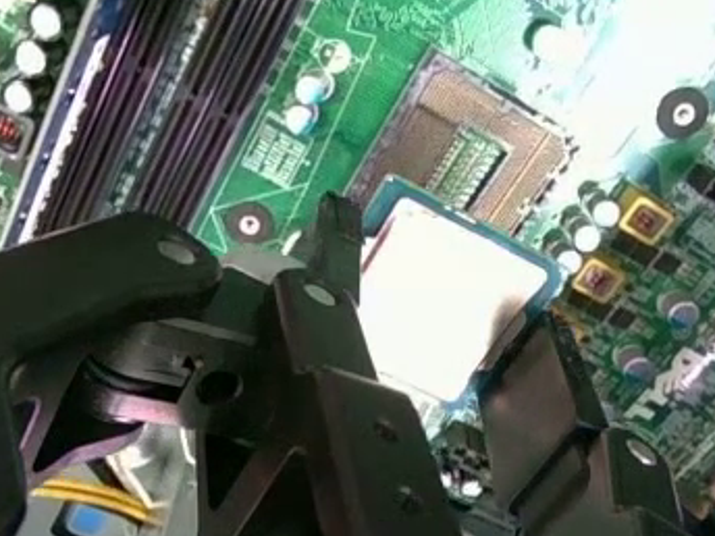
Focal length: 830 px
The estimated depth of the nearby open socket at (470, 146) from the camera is 19.5 cm.
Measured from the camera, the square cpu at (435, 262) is 14.5 cm away.
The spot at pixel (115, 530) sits 25.9 cm from the camera.
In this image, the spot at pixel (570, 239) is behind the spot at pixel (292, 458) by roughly 11.5 cm.
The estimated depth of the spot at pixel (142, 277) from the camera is 9.9 cm.
